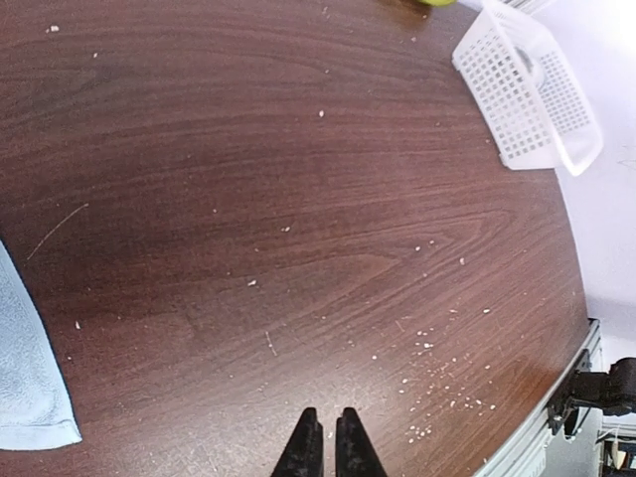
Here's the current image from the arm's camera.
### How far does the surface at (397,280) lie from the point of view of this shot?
About 28.8 centimetres.

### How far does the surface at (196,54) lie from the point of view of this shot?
About 23.1 centimetres.

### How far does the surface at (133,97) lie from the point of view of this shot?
About 20.1 centimetres.

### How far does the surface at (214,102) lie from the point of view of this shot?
About 23.3 centimetres.

